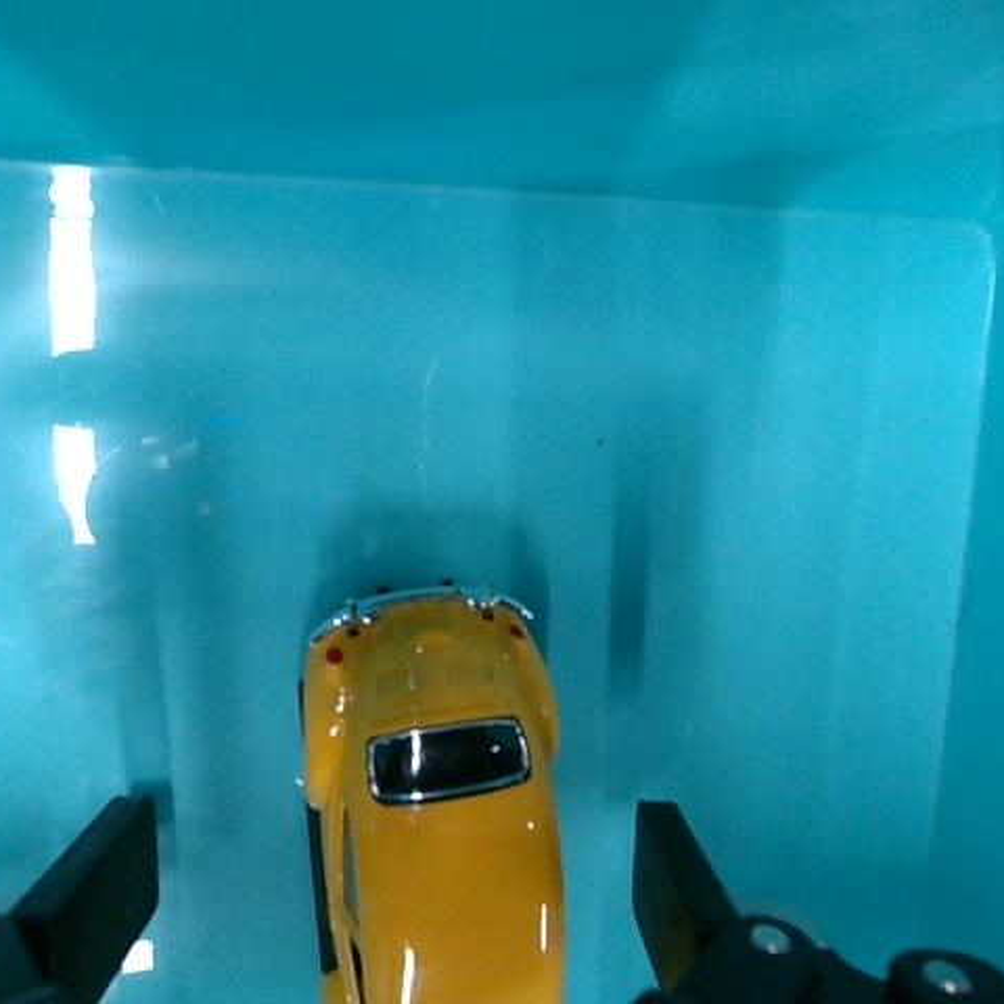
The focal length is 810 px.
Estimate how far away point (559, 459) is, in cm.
16.1
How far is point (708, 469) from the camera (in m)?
0.17
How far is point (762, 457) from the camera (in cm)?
17.1
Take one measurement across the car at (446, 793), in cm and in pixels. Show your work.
Physical span ≈ 4.3 cm
Opposite edges: (306, 799), (553, 789)
Span in pixels = √((553 - 306)² + (799 - 789)²) = 247 px
